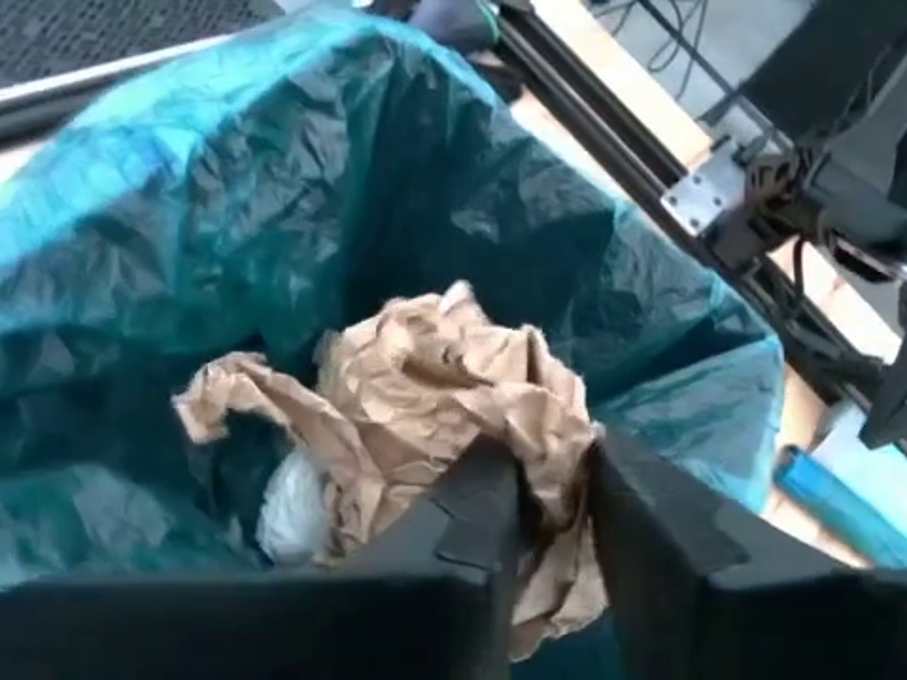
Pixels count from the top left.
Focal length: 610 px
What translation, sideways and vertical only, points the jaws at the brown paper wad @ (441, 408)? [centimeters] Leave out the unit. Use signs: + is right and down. [-2.1, -0.9]
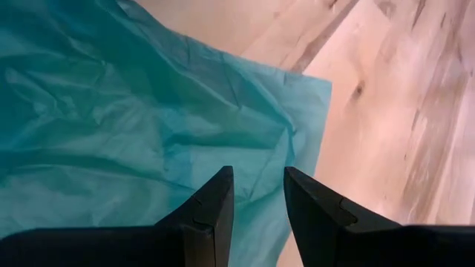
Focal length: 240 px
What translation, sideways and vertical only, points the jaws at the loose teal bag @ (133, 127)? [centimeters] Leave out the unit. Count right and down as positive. [-6.8, -1.5]
